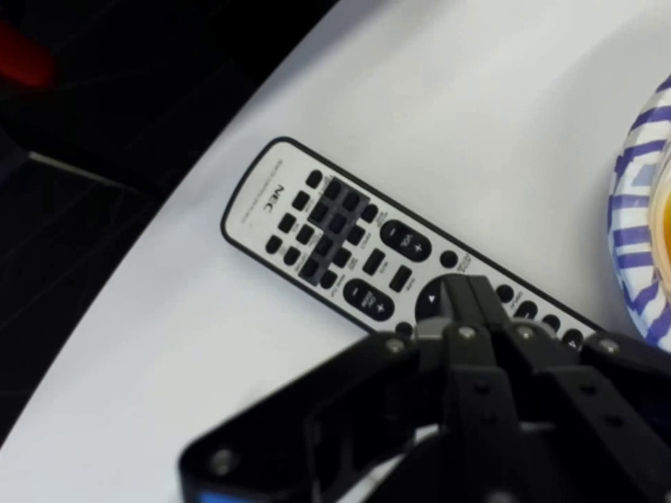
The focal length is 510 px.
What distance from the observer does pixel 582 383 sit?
0.097 metres

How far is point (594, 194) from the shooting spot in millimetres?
210

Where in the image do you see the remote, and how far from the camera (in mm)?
[389, 255], 207 mm

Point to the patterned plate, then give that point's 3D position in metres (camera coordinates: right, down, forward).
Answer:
(643,168), at (0.108, -0.029, 0.174)

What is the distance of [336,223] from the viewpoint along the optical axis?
21.2cm

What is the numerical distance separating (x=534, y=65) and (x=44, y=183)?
43.86 inches

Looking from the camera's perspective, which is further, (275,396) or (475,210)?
(475,210)

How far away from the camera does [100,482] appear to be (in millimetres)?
237

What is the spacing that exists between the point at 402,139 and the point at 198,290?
0.113 meters

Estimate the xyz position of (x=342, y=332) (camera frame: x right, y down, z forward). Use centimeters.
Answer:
(0.3, 3.5, 22.3)

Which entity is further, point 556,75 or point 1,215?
point 1,215

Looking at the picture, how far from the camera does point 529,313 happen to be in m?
0.200

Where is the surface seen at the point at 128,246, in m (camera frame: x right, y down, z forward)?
(-0.403, -0.009, 1.038)

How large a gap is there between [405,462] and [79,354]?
0.654 ft

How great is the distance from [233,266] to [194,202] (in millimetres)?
34

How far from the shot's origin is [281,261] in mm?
214

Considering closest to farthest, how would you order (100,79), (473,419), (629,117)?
(473,419) → (629,117) → (100,79)

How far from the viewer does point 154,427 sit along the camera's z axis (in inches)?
9.21

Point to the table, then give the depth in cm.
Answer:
(164,314), 23.6 cm

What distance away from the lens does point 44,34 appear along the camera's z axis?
3.631ft
